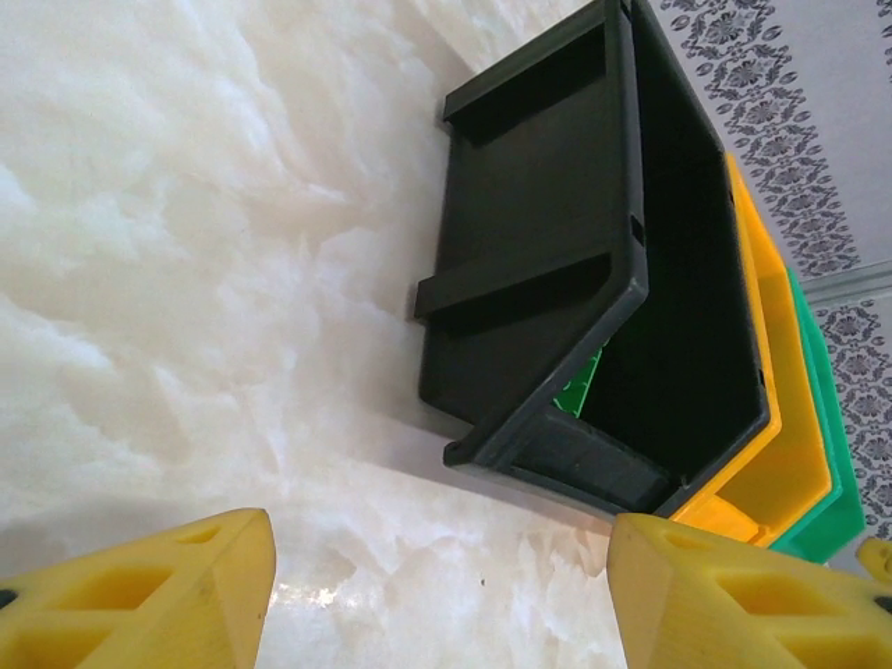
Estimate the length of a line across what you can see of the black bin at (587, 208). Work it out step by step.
True size ≈ 17.3 cm
Edges: (532, 42), (613, 513)
Size in the image = √((613 − 532)² + (513 − 42)²) = 478 px
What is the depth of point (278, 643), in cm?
12.6
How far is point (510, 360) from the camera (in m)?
0.16
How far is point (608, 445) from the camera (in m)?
0.17
